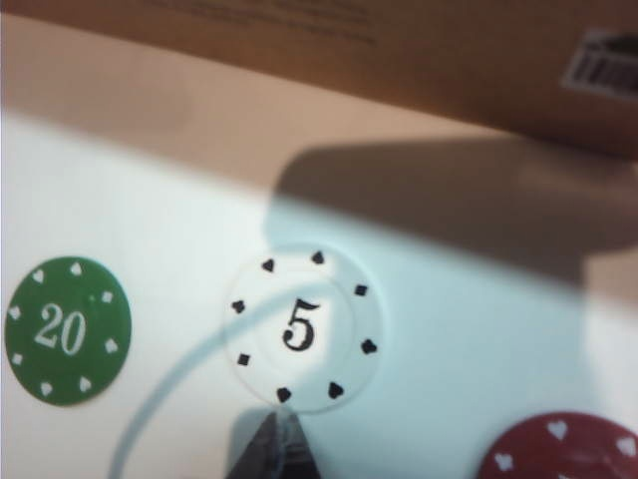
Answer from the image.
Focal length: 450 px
Which side of the image centre has room free of the brown cardboard box near x=485, y=62, left or right? Answer: Left
Relative to the green chip near x=67, y=323, which way, left or right in the camera view, is the gripper's sideways misalignment? Answer: Right
Suppose a coordinate system puts the white chip near x=304, y=331 at a higher x than the green chip near x=67, y=323. Toward which image side, left or right, does x increase? Answer: Right
